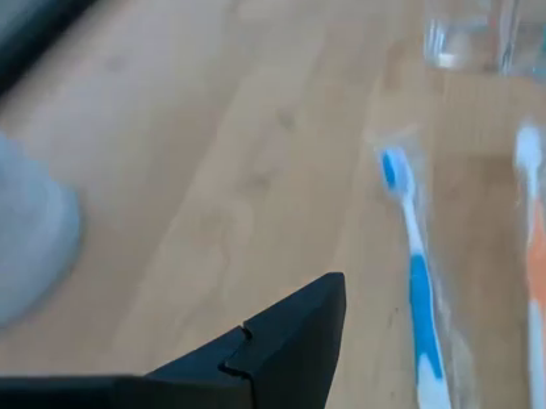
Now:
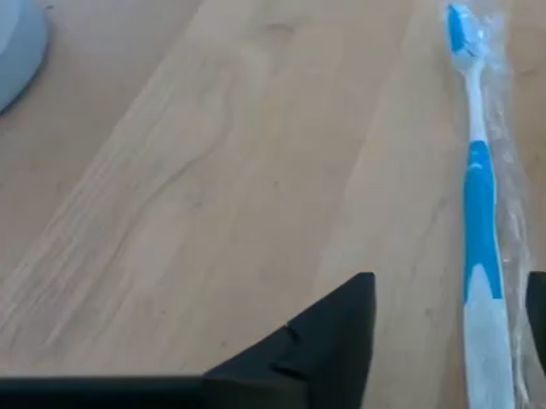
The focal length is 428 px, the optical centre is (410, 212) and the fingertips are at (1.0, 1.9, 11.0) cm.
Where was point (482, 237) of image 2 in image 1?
[425, 331]
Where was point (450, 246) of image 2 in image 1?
[403, 342]
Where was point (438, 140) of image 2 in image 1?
[387, 258]
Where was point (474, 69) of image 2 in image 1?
[407, 198]
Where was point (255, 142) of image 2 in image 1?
[249, 278]
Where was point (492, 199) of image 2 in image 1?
[430, 300]
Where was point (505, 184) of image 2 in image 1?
[440, 286]
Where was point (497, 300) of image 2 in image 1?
[439, 379]
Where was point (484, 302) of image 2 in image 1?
[431, 382]
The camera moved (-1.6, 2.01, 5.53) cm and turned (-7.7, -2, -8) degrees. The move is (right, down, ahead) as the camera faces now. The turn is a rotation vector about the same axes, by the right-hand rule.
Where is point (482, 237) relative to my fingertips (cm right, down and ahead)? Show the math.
Same point in image 1: (425, 331)
Lens distortion: small
Corrected for the turn = (425, 331) rotated by (7.7, 2, 8) degrees = (427, 273)
Disparity in x = 427 - 482 = -55 px
Pixels from centre = 427 - 410 = 17 px
Depth = (focal length × move right - pixels from centre × move ahead) / disparity = (428 × (-1.6) - 17 × 5.53) / (-55) = (-684.8 - 94.01) / (-55) = -778.81 / (-55) = 14.2 cm
Right of the camera = (x - centre x) × depth / focal length = (482 - 410) × 14.2 / 428 = 2.4 cm
Down from the camera = (y - centre y) × depth / focal length = (237 - 212) × 14.2 / 428 = 0.8 cm
Offset = (right, down, depth) - fingertips = (2.4, 0.8, 14.2) - (1.0, 1.9, 11.0) = (1.4, -1.1, 3.2) cm
Between the fingers? no
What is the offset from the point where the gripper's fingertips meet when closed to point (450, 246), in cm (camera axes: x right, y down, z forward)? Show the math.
Same point in image 1: (403, 342)
Lens distortion: small
Corrected for the turn = (403, 342) rotated by (7.7, 2, 8) degrees = (404, 280)
Disparity in x = 404 - 450 = -46 px
Pixels from centre = 404 - 410 = -6 px
Depth = (focal length × move right - pixels from centre × move ahead) / disparity = (428 × (-1.6) - (-6) × 5.53) / (-46) = (-684.8 - (-33.18)) / (-46) = -651.62 / (-46) = 14.2 cm
Right of the camera = (x - centre x) × depth / focal length = (450 - 410) × 14.2 / 428 = 1.3 cm
Down from the camera = (y - centre y) × depth / focal length = (246 - 212) × 14.2 / 428 = 1.1 cm
Offset = (right, down, depth) - fingertips = (1.3, 1.1, 14.2) - (1.0, 1.9, 11.0) = (0.3, -0.8, 3.2) cm
Between the fingers? no
